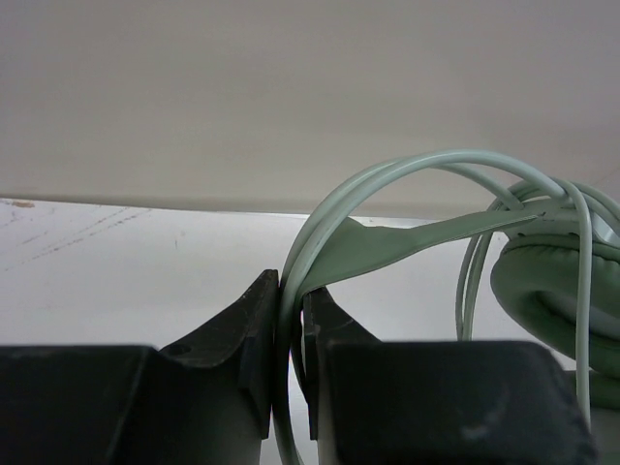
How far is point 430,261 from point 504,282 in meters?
0.58

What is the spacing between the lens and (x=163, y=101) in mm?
460

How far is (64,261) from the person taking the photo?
56.5 centimetres

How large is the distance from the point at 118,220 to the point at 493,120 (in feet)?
2.01

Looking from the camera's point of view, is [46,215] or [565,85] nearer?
[565,85]

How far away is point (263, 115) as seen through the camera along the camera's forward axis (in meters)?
0.50

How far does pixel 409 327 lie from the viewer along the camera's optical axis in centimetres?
68.2

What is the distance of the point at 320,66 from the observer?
446mm

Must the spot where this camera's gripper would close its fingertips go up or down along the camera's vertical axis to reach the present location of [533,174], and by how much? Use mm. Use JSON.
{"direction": "up", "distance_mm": 43}

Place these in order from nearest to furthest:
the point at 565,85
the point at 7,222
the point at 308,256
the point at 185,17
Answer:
the point at 308,256
the point at 185,17
the point at 565,85
the point at 7,222

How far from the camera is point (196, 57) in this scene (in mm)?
414

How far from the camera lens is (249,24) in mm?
390

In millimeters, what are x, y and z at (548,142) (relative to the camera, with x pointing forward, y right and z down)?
(641, 404, -163)

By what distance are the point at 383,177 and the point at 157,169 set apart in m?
0.51

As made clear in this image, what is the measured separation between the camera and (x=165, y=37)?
39.0 cm

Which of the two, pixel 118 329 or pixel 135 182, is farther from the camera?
pixel 135 182

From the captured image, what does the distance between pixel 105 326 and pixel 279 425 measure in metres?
0.51

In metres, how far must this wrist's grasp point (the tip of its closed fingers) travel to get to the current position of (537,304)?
0.14

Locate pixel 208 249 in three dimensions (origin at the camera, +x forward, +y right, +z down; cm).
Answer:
(64.0, -17.5, 1.9)

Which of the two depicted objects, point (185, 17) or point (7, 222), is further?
point (7, 222)

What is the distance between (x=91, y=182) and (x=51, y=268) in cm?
14.0

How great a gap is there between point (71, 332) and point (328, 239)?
536 millimetres

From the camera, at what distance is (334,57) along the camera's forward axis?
438 millimetres

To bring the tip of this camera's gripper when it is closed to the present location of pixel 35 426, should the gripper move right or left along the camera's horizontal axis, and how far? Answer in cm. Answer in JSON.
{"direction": "left", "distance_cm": 1.6}

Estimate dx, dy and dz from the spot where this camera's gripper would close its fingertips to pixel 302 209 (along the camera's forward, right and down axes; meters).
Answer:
(0.581, -0.013, -0.071)

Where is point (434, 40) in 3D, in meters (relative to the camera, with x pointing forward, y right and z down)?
(0.433, 0.141, -0.228)

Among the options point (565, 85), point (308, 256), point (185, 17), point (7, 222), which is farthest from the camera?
point (7, 222)
